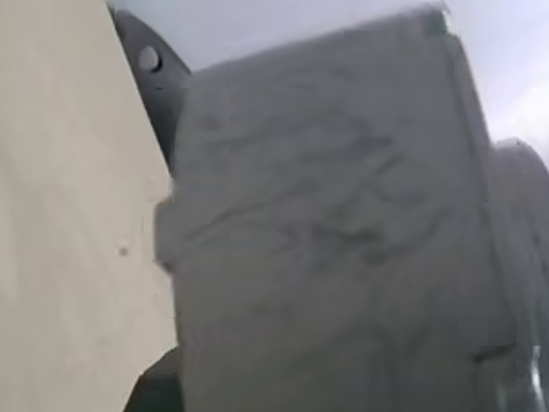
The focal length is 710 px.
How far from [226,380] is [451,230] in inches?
0.97

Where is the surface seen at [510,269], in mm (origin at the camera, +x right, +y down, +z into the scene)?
(21, 6, 63)

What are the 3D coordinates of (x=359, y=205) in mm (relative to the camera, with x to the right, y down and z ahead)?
(8, 0, 66)

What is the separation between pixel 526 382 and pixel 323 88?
0.038 m

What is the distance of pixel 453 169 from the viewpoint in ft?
0.216

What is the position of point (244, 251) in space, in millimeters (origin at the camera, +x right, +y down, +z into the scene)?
(-3, 4, 67)

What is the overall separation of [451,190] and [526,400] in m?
0.020

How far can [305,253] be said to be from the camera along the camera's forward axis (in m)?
0.065

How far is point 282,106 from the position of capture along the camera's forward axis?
78 mm

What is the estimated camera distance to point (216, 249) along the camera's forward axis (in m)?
0.069

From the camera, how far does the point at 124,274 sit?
392mm

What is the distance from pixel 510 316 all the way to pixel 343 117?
0.086 feet

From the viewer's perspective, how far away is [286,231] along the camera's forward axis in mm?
66

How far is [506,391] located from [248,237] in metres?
0.028

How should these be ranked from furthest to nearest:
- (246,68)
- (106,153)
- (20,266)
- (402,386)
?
(106,153), (20,266), (246,68), (402,386)

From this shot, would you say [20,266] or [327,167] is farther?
[20,266]

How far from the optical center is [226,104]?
0.267 ft

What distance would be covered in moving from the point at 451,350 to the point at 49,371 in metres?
0.240

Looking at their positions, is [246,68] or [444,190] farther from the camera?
[246,68]

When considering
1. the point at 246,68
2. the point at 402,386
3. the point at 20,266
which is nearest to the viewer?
the point at 402,386

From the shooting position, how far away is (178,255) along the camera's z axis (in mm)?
71

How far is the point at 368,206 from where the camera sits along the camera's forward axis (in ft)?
0.216

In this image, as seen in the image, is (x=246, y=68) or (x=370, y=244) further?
(x=246, y=68)
